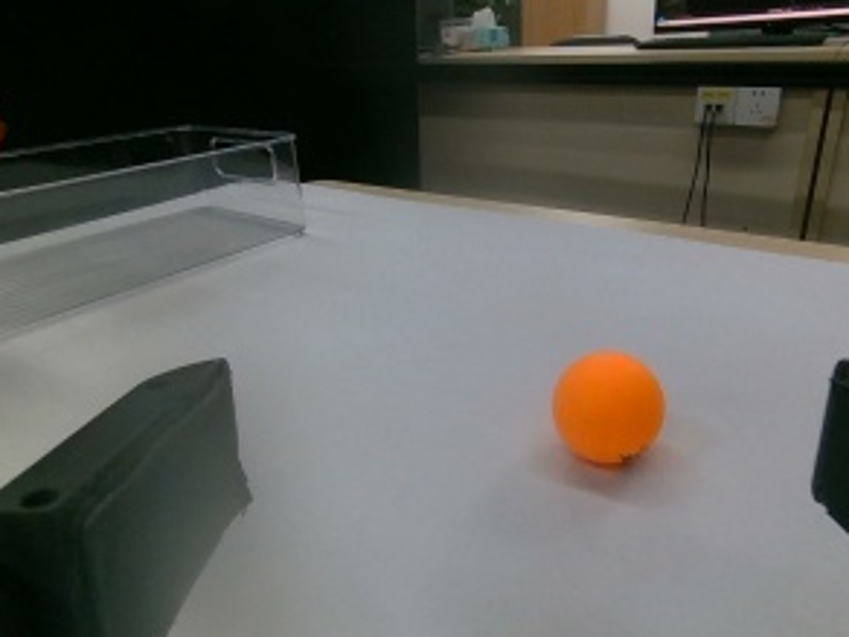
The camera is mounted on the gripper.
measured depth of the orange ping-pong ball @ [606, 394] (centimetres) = 21.1
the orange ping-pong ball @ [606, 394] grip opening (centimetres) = 3.7
